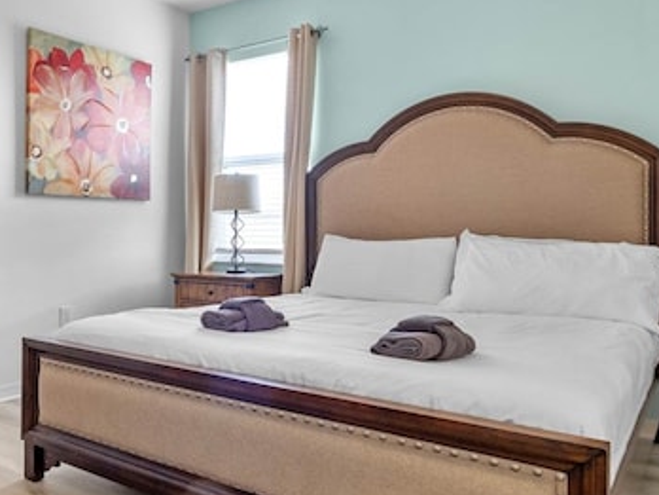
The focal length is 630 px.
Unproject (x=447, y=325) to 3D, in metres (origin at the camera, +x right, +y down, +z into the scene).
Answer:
(0.33, 0.22, 1.91)

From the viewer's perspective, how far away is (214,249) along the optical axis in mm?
4636

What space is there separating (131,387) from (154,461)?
0.84 feet

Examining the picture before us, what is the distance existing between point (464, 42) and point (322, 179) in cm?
114

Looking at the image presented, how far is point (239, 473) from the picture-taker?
187 centimetres

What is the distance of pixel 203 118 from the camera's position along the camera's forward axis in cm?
455

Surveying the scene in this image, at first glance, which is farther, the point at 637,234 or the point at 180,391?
the point at 637,234

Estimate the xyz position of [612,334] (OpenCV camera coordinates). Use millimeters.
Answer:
(998, 311, 2443)

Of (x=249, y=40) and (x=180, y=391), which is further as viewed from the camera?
(x=249, y=40)

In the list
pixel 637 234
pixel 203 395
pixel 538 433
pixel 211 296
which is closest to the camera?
pixel 538 433

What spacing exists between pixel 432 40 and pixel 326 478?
286 cm

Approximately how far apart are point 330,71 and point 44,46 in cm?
180

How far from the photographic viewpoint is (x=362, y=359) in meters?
1.83

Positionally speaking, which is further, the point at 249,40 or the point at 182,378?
the point at 249,40

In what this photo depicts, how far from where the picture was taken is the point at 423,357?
179cm

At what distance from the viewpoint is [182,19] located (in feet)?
15.4

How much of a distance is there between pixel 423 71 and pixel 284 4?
117cm

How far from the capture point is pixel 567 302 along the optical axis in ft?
9.44

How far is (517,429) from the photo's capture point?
148 centimetres

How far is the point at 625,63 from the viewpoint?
10.9ft

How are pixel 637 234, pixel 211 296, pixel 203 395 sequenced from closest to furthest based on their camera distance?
pixel 203 395 < pixel 637 234 < pixel 211 296

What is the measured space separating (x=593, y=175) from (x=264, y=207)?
2.10m

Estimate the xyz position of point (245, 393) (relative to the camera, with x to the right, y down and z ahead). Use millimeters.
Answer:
(-253, 429, 1852)
